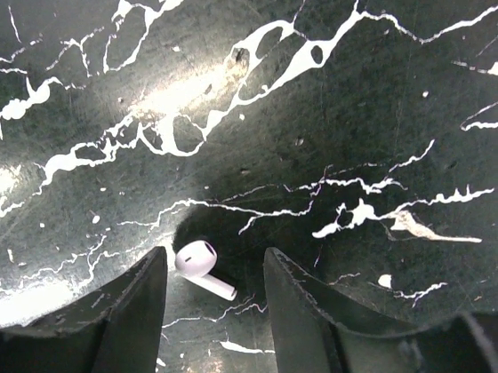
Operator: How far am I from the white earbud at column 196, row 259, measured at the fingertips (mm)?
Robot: Approx. 7 millimeters.
